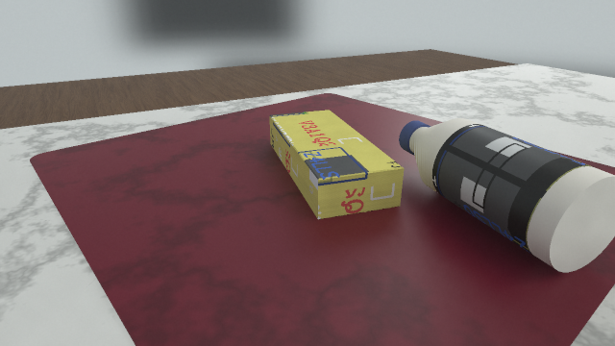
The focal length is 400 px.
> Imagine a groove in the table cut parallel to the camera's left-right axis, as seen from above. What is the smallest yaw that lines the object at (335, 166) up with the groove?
73 degrees.
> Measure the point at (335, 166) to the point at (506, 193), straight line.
118 millimetres.
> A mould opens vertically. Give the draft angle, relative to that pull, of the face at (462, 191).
8 degrees.
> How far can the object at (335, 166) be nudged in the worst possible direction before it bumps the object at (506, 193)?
20 millimetres.
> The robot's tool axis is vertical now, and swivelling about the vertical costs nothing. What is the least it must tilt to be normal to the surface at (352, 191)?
90 degrees.
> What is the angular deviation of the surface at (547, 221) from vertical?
14 degrees.
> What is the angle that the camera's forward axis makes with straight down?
65 degrees.
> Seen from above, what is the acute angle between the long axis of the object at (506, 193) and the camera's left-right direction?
67 degrees.
